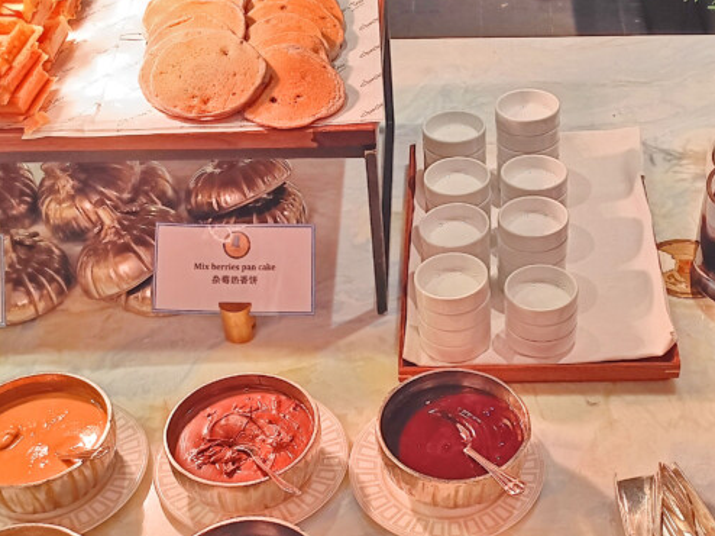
- measured depth of the wooden tray at (514,370): 1.22 meters.
